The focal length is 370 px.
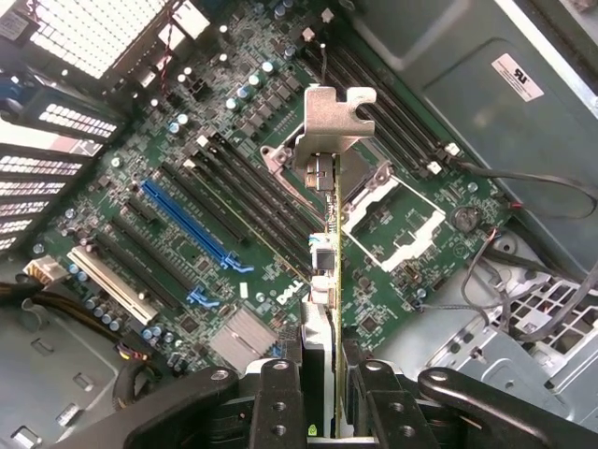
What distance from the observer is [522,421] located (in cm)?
8.3

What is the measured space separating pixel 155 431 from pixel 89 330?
0.884ft

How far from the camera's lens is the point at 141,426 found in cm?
8.0

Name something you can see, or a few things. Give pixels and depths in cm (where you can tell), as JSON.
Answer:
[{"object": "gpu", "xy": [329, 253]}, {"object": "processor socket", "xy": [398, 229], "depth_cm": 31.7}]

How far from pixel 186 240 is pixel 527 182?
274 millimetres

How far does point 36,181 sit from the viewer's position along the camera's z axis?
257 mm

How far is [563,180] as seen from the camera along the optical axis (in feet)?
0.73

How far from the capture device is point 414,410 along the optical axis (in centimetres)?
8.3

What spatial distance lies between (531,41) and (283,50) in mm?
189

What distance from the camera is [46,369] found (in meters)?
0.25

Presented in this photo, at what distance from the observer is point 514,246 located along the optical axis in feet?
1.11

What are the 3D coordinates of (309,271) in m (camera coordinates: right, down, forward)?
(0.010, 0.036, 0.313)

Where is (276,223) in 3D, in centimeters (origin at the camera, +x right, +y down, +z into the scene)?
(-1.8, -0.5, 30.9)

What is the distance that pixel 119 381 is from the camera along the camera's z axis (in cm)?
26.0

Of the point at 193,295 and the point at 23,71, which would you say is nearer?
the point at 23,71

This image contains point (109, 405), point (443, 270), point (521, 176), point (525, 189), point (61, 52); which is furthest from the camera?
point (443, 270)

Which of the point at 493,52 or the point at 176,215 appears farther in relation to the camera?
the point at 176,215

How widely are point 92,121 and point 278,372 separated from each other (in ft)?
0.77
